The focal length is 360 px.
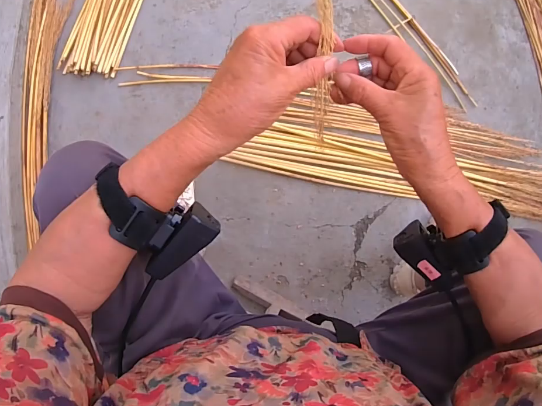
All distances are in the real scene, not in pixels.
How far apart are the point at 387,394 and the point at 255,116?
23.2 centimetres

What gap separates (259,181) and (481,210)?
20.13 inches

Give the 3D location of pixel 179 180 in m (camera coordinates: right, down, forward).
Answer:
(-0.064, -0.015, 0.247)

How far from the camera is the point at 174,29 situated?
0.718 meters

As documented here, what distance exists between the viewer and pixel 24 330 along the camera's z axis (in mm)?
198

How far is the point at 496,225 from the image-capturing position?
247 millimetres

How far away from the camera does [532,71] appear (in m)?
0.733

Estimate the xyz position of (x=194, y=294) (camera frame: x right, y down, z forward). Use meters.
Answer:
(-0.085, 0.105, 0.393)

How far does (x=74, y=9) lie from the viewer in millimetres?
713

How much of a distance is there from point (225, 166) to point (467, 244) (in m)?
0.541

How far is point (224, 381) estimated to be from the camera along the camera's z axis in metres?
0.245

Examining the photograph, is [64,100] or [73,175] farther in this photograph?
[64,100]

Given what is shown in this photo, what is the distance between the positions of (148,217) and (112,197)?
0.030 m

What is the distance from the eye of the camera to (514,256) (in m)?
0.243

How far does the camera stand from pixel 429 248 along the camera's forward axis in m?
0.297

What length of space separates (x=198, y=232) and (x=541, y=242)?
35.1 cm

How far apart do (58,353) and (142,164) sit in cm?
15.1

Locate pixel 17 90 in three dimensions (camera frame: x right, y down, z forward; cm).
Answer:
(-60.6, -24.6, 67.1)

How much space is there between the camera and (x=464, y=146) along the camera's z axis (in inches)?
28.63

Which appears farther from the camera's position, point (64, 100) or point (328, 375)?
point (64, 100)
